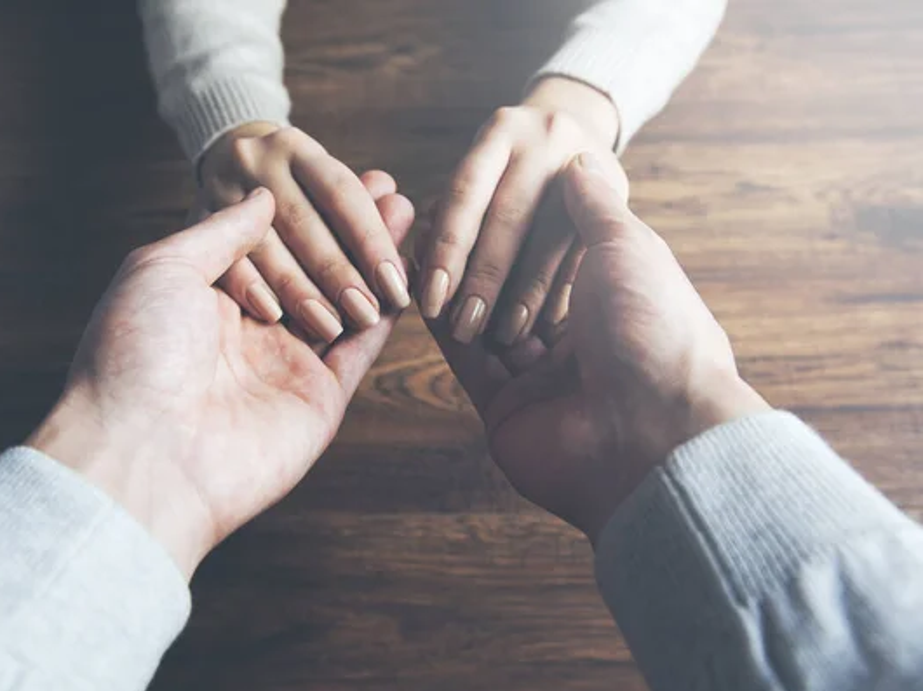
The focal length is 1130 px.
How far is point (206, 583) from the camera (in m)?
0.56
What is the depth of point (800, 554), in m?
0.38
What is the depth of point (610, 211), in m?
0.49
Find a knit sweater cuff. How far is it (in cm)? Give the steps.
Position in the image: (728, 533)
Edge pixels: (613, 613), (836, 456)
Size in pixels = sqrt((836 - 613)^2 + (613 - 456)^2) = 273 px
Actual size: about 9.5 cm
Distance from the camera = focal length * actual size / size in pixels = 1130 * 9.5 / 273 = 39.3 cm
